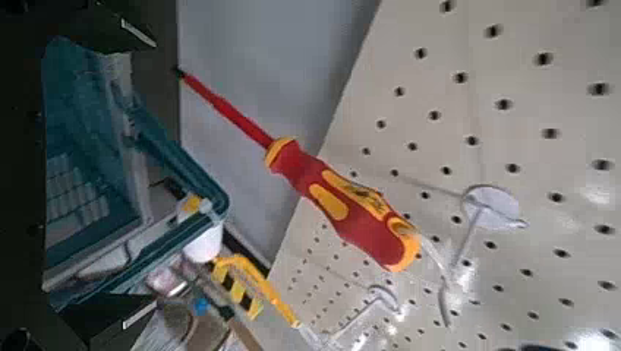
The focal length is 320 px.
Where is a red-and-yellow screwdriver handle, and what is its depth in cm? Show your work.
Pixel: (369, 225)
Opposite edges: (281, 139), (409, 262)
Apparent size = sqrt((409 - 281)^2 + (262 - 139)^2) = 178 px
Physical size ≈ 9.5 cm
Distance from the camera = focal length * physical size / apparent size = 320 * 9.5 / 178 = 17.1 cm
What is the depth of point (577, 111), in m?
0.165
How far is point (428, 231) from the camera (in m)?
0.261
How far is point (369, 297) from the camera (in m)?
0.352
